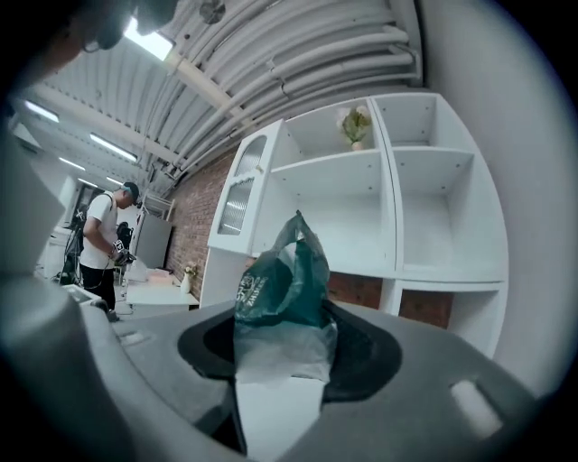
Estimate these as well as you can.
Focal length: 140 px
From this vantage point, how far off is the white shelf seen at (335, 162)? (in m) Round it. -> roughly 0.40 m
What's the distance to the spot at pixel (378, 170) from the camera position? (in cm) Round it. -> roughly 38 cm
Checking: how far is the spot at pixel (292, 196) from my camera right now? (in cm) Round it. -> roughly 67 cm
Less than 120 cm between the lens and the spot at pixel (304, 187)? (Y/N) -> Y
